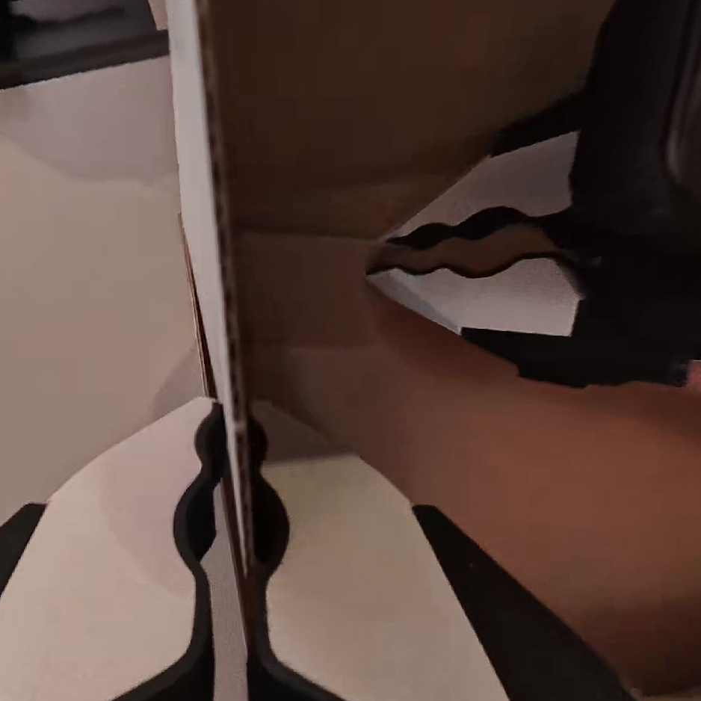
further back: the lid at x=205, y=125 or the box at x=531, y=513:
box
the box at x=531, y=513 ↔ the lid at x=205, y=125 distance (millimeters):
261
camera range gap the spot at pixel x=553, y=391 over the spot at pixel x=6, y=617 (millimeters):
277
nearer to lens (the spot at pixel x=117, y=642 / the spot at pixel x=118, y=459):
spot at pixel x=117, y=642
farther from lens, the spot at pixel x=617, y=87 or the spot at pixel x=36, y=332:
spot at pixel x=36, y=332
the spot at pixel x=303, y=219 distance to camera (millimeters):
279
dist the spot at pixel x=6, y=617 to the spot at pixel x=303, y=219 (millimeters):
233
